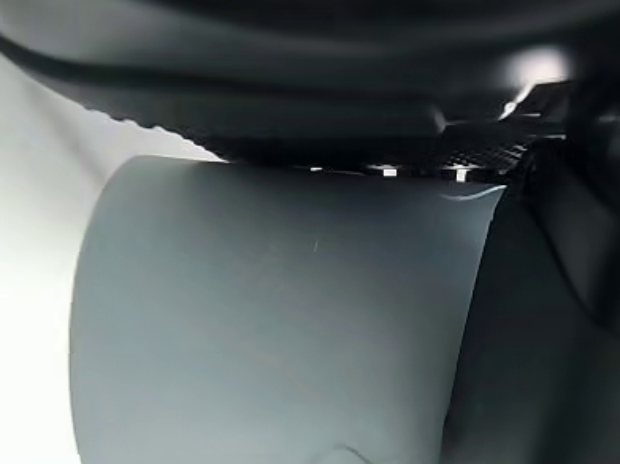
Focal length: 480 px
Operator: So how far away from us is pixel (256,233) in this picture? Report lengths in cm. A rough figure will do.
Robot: Approx. 9 cm
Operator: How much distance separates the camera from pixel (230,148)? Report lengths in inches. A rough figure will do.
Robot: Approx. 4 in
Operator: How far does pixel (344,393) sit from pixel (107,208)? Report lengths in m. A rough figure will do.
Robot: Approx. 0.06 m
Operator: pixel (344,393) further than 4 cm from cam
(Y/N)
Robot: Y
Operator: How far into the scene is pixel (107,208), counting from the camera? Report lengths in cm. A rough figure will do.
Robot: Approx. 10 cm
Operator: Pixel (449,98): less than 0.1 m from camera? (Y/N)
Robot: Y
